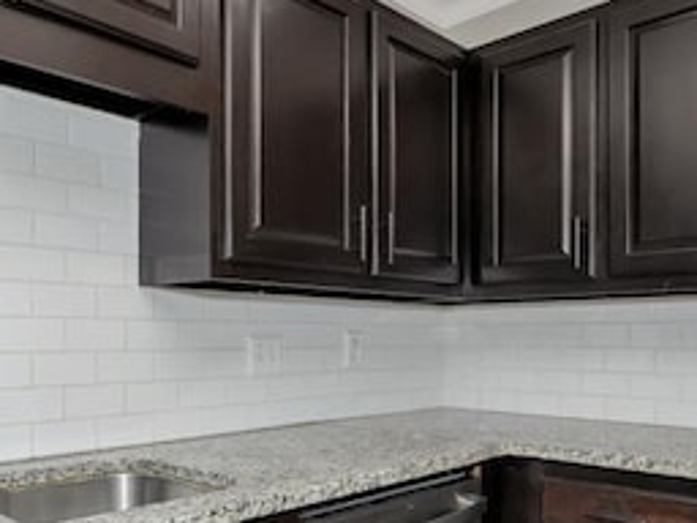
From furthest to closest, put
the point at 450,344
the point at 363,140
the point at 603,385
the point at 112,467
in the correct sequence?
the point at 450,344 > the point at 603,385 > the point at 363,140 > the point at 112,467

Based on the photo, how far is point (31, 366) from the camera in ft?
5.67

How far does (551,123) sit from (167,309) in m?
1.31

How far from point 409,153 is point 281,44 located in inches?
23.1

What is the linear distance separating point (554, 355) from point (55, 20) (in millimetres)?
2028

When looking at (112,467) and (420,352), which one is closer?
(112,467)

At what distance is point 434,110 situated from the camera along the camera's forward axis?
243 centimetres

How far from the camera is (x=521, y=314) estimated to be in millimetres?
2839

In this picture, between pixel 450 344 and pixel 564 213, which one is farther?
pixel 450 344

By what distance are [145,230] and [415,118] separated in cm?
93

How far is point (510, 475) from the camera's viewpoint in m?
2.06

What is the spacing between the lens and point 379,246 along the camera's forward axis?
2.19m

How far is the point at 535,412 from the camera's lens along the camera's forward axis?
277 centimetres

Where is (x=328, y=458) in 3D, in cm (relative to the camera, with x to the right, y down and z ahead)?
(-6, 50, 180)

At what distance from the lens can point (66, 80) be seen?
5.37 feet

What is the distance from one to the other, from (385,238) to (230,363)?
609 millimetres

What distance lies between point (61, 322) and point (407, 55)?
4.31 ft

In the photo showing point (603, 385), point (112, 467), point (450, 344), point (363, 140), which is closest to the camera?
point (112, 467)

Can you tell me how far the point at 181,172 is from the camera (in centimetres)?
184

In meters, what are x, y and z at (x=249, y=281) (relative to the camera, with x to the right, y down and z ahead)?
(-0.26, 0.06, 1.86)

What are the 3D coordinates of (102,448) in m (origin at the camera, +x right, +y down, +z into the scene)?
(-0.65, 0.49, 1.85)

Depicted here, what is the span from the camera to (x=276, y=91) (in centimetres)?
191
